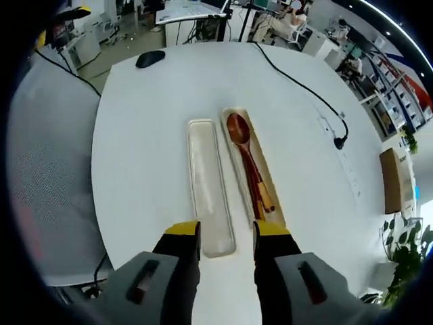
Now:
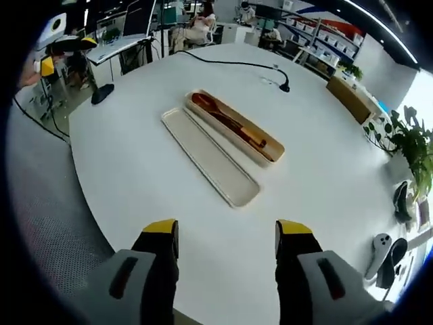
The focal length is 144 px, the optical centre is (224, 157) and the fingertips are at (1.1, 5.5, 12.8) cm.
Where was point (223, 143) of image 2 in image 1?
[229, 184]
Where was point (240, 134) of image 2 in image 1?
[252, 187]
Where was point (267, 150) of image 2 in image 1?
[268, 218]
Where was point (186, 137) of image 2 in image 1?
[198, 163]
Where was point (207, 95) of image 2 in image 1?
[246, 121]
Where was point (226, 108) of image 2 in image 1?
[256, 149]
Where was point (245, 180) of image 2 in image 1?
[228, 236]
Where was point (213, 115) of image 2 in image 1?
[240, 151]
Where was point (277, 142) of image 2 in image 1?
[282, 216]
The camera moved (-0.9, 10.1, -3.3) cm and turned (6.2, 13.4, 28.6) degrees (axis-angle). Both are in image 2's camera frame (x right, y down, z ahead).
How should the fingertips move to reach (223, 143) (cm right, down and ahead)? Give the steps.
In image 1: (229, 184)
Lens distortion: small
With the camera's turn undone = (229, 184) rotated by (-6.2, -13.4, -28.6) degrees = (213, 203)
Shift in y = 203 − 143 = 60 px
Pixels from centre = 203 − 157 = 46 px
Depth = (focal length × move down − pixels from centre × move ahead) ÷ shift = (144 × 10.1 − 46 × (-3.3)) ÷ 60 = (1454.4 − (-151.8)) ÷ 60 = 1606.2 ÷ 60 = 26.8 cm
Right of the camera = (x − centre x) × depth ÷ focal length = (223 − 224) × 26.8 ÷ 144 = -0.2 cm
Down from the camera = (y − centre y) × depth ÷ focal length = (143 − 157) × 26.8 ÷ 144 = -2.6 cm
From the fingertips = (right, down, depth) − fingertips = (-0.2, -2.6, 26.8) − (1.1, 5.5, 12.8) = (-1.3, -8.1, 14.0) cm
Would closing now pinch that exact spot? no
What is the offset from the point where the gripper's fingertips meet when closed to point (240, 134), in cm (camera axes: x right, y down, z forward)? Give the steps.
In image 1: (252, 187)
Lens distortion: small
With the camera's turn undone = (252, 187) rotated by (-6.2, -13.4, -28.6) degrees = (234, 193)
Shift in y = 193 − 134 = 59 px
Pixels from centre = 193 − 157 = 36 px
Depth = (focal length × move down − pixels from centre × move ahead) ÷ shift = (144 × 10.1 − 36 × (-3.3)) ÷ 59 = (1454.4 − (-118.8)) ÷ 59 = 1573.2 ÷ 59 = 26.7 cm
Right of the camera ≈ 3.1 cm
Down from the camera ≈ -4.4 cm
From the fingertips = (right, down, depth) − fingertips = (3.1, -4.4, 26.7) − (1.1, 5.5, 12.8) = (2.0, -9.9, 13.9) cm
Would closing now pinch that exact spot? no
